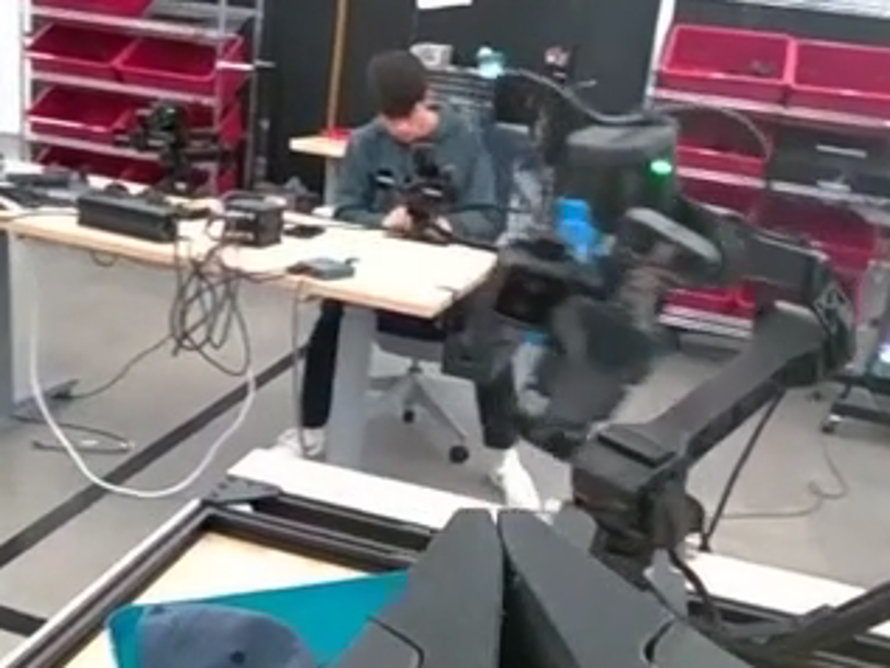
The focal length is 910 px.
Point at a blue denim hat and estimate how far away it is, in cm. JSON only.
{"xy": [223, 658], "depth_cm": 58.3}
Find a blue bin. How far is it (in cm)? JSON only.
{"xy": [324, 610], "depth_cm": 66.7}
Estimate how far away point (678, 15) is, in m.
4.71
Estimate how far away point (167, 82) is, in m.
5.28
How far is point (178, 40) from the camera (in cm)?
528.5
